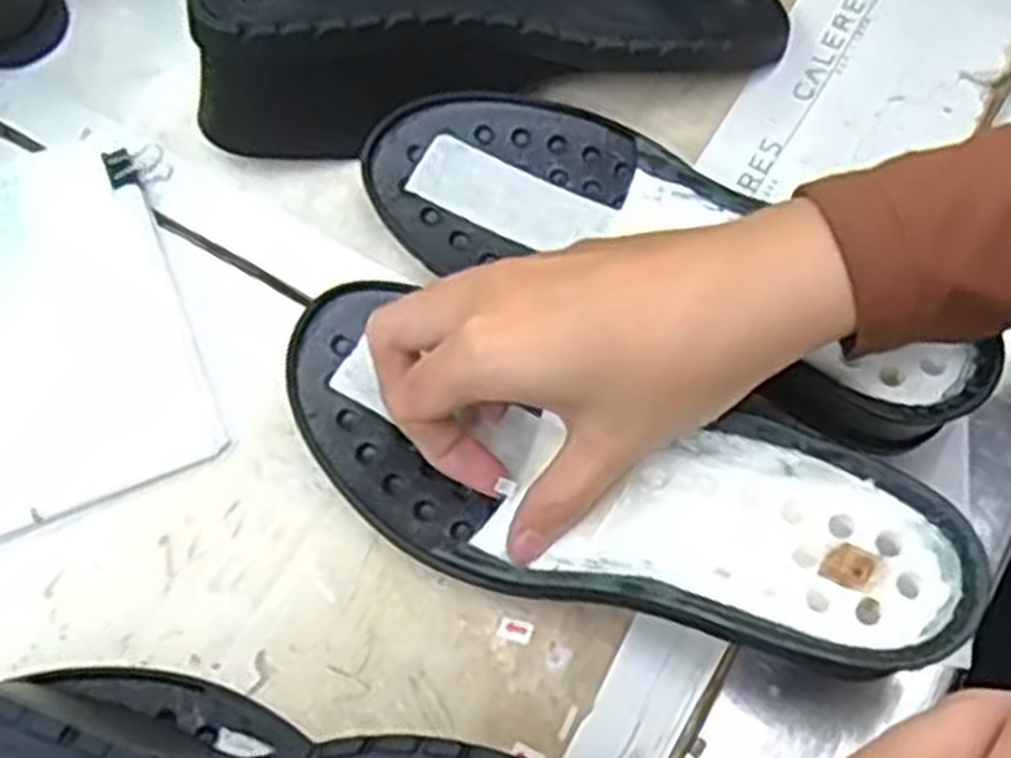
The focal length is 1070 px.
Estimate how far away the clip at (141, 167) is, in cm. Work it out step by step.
Edges: (105, 169), (171, 163)
Real span ≈ 2.8 cm
Span in the image = √((171 − 105)² + (169 − 163)²) = 66 px
Distance from the camera = focal length × real span / span in the image = 1070 × 2.8 / 66 = 45.4 cm
